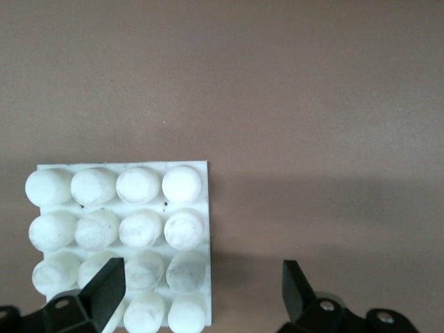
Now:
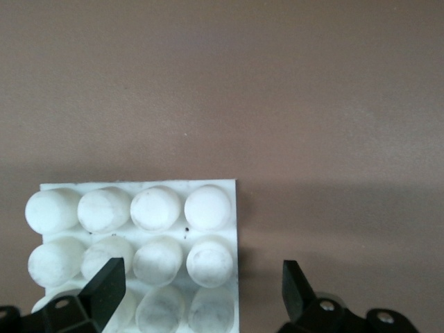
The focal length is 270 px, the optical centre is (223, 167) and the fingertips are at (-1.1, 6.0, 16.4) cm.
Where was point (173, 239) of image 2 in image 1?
[153, 211]
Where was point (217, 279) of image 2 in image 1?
[189, 243]
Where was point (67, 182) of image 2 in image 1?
[61, 163]
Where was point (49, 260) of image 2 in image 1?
[47, 229]
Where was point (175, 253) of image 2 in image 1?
[155, 222]
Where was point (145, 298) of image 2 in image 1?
[129, 260]
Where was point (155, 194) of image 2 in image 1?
[137, 172]
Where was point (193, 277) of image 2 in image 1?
[170, 242]
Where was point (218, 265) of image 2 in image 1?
[190, 231]
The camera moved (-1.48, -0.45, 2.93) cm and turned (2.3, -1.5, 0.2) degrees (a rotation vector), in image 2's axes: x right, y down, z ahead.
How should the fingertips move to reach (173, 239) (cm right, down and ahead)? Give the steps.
Same point in image 1: (153, 211)
Lens distortion: small
Corrected for the turn = (153, 211) rotated by (-2.3, 1.5, -0.2) degrees = (160, 222)
Parallax in y = 222 - 239 = -17 px
Pixels from centre = 222 - 167 = 55 px
Depth = (focal length * move down - pixels from centre * move ahead) / parallax = (270 * (-0.45) - 55 * 2.93) / (-17) = (-121.5 - 161.15) / (-17) = -282.65 / (-17) = 16.6 cm
Right of the camera = (x - centre x) * depth / focal length = (173 - 223) * 16.6 / 270 = -3.1 cm
Down from the camera = (y - centre y) * depth / focal length = (239 - 167) * 16.6 / 270 = 4.4 cm
Offset = (right, down, depth) - fingertips = (-3.1, 4.4, 16.6) - (-1.1, 6.0, 16.4) = (-2.0, -1.6, 0.2) cm
Would closing now pinch that exact spot? maybe
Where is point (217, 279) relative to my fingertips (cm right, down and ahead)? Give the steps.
Same point in image 1: (189, 243)
Lens distortion: small
Corrected for the turn = (189, 243) rotated by (-2.3, 1.5, -0.2) degrees = (196, 255)
Parallax in y = 255 - 279 = -24 px
Pixels from centre = 255 - 167 = 88 px
Depth = (focal length * move down - pixels from centre * move ahead) / parallax = (270 * (-0.45) - 88 * 2.93) / (-24) = (-121.5 - 257.84) / (-24) = -379.34 / (-24) = 15.8 cm
Right of the camera = (x - centre x) * depth / focal length = (217 - 223) * 15.8 / 270 = -0.4 cm
Down from the camera = (y - centre y) * depth / focal length = (279 - 167) * 15.8 / 270 = 6.6 cm
Offset = (right, down, depth) - fingertips = (-0.4, 6.6, 15.8) - (-1.1, 6.0, 16.4) = (0.7, 0.6, -0.6) cm
Would closing now pinch that exact spot? yes
